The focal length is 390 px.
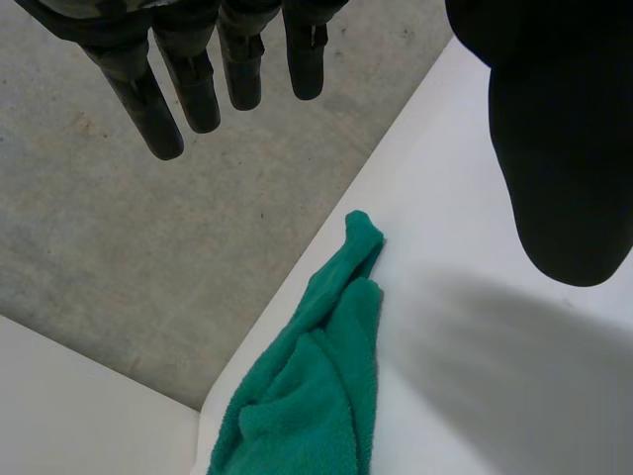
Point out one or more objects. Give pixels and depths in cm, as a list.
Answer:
- green cloth (316, 397): 29.7 cm

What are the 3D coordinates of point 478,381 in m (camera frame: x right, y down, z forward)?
(0.094, 0.083, 0.227)

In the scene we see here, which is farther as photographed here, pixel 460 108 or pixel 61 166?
pixel 61 166

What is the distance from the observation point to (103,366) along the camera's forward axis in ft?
2.10

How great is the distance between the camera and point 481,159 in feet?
1.20

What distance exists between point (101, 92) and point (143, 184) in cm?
15.1

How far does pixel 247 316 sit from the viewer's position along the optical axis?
2.315 feet

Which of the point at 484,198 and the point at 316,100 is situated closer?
the point at 484,198

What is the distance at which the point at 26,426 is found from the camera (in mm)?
464

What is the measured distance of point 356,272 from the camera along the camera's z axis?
0.41 m

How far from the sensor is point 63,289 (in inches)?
24.55

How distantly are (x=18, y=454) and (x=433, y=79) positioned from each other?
0.77m

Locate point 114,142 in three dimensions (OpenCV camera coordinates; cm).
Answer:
(-32.1, -15.6, 61.0)

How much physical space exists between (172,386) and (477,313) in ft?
1.99

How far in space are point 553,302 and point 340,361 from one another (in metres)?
0.17

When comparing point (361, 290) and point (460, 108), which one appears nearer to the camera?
point (361, 290)

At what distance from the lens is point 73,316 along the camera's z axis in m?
0.63

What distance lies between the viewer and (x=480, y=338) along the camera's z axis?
243 mm
